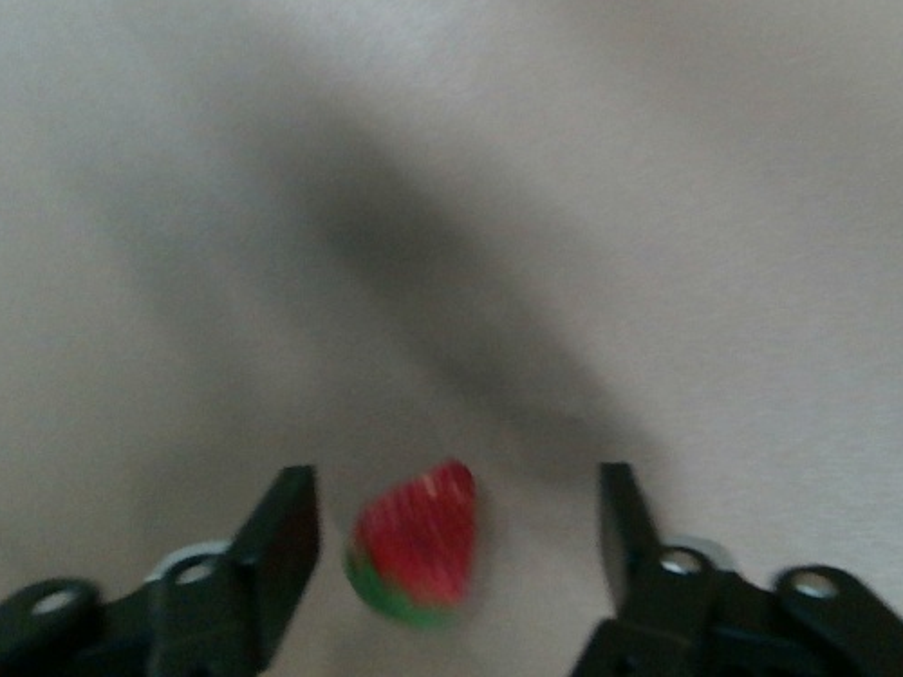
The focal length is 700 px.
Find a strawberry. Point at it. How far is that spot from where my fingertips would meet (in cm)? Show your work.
Where the fingertips would meet: pixel (458, 500), depth ≈ 16.4 cm
Strawberry: pixel (414, 537), depth ≈ 16.1 cm
Ahead = object depth - fingertip depth = 16.1 - 16.4 = -0.3 cm
Right of the fingertips ≈ -1.0 cm
Down from the fingertips ≈ 0.7 cm
Distance = √(ahead² + right² + down²) = √((-0.3)² + (-1.0)² + 0.7²) = 1.3 cm
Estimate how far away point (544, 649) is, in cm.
16.8
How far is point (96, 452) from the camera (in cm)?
19.7
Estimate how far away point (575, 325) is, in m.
0.18
